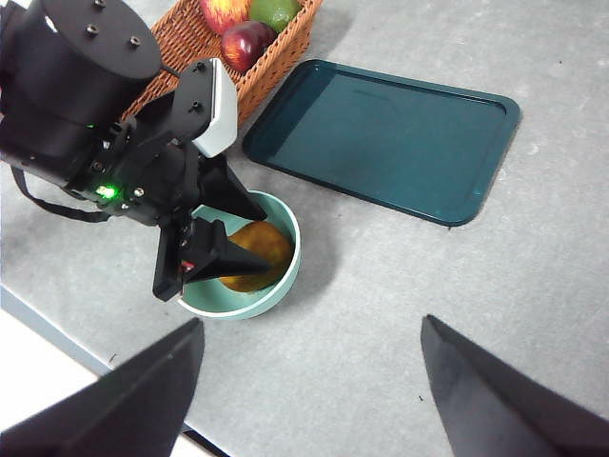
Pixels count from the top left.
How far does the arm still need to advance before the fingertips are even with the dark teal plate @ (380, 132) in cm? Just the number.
35.9

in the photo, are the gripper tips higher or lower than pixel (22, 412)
higher

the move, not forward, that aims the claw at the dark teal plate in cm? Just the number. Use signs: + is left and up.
-7.2, 0.1

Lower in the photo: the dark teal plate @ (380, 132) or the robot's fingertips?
the robot's fingertips

